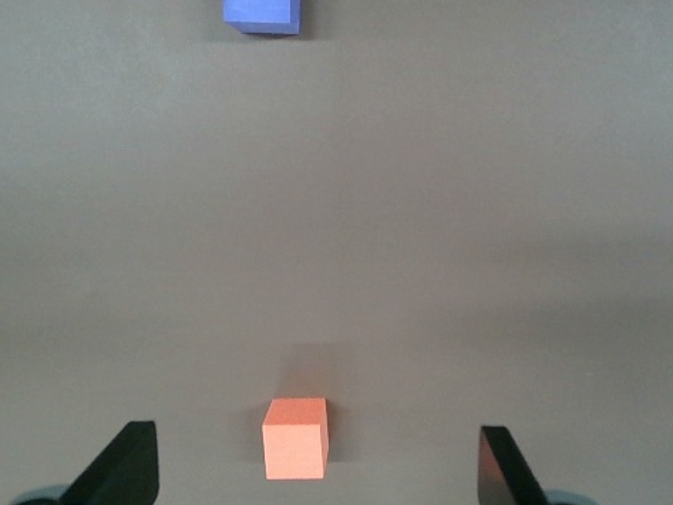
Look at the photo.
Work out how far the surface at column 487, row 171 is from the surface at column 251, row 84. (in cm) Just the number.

25.6

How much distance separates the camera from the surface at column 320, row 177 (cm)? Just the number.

57.0

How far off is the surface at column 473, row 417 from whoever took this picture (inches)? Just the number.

24.6

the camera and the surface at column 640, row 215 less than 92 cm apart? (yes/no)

yes

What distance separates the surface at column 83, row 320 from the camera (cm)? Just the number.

62.6

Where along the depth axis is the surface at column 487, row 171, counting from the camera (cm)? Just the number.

55.8

